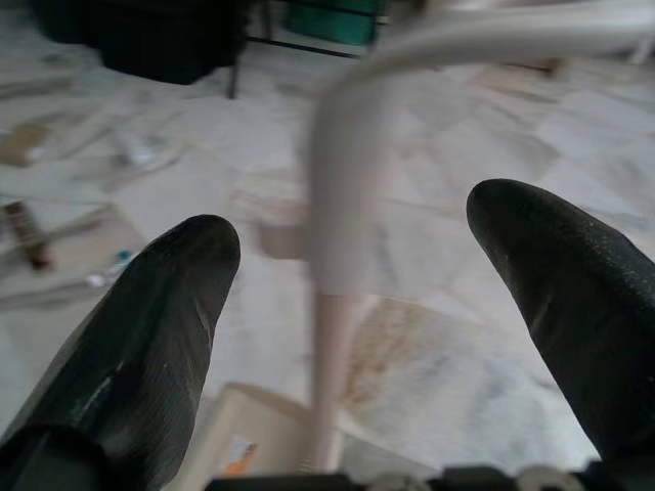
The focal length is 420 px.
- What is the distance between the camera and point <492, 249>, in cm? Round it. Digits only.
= 10
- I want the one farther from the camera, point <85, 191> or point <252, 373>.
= point <85, 191>
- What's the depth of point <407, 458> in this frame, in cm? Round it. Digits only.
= 71
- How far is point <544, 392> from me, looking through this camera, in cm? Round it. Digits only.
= 81
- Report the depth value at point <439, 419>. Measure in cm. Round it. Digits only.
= 76
